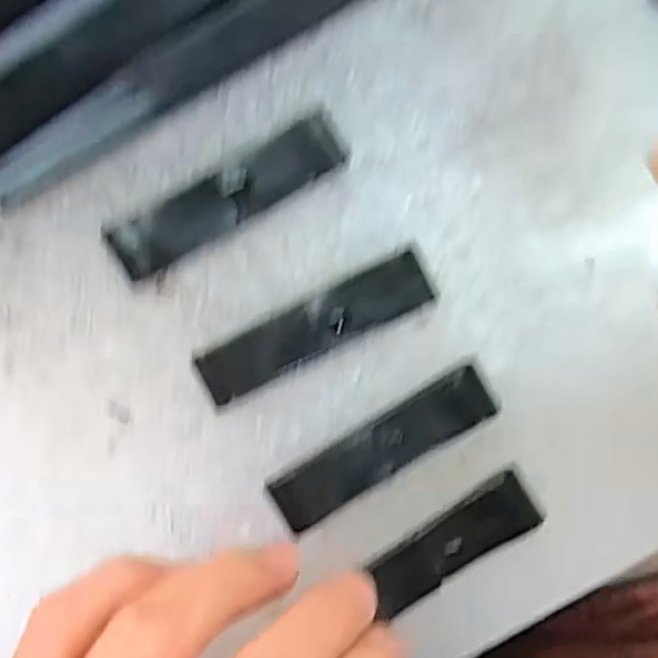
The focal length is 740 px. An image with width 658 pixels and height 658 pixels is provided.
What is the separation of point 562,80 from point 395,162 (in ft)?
0.176

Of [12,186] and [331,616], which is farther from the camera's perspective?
[12,186]

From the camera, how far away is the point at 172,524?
0.195 m

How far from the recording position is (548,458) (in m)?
0.208

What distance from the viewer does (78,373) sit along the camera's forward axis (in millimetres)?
194

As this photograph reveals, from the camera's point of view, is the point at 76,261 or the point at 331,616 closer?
the point at 331,616

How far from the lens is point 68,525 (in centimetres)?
19.3

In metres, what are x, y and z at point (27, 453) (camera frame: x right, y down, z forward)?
(-0.079, 0.032, 0.192)

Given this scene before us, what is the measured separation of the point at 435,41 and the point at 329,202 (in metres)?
0.054

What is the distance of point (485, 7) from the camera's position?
20.9 centimetres

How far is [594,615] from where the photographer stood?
0.335 meters

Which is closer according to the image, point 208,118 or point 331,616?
point 331,616

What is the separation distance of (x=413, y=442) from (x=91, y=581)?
0.087 metres

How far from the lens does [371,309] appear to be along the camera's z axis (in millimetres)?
200

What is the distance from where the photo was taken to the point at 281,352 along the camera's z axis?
19.5 centimetres

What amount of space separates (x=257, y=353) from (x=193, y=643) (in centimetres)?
7.4

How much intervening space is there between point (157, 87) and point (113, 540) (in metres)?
0.120

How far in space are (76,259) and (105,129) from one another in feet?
0.115

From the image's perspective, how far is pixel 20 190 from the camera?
0.627 ft

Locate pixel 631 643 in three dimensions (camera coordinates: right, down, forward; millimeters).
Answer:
(135, 140, 334)

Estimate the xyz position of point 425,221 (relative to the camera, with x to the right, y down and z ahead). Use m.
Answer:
(0.027, -0.030, 0.206)
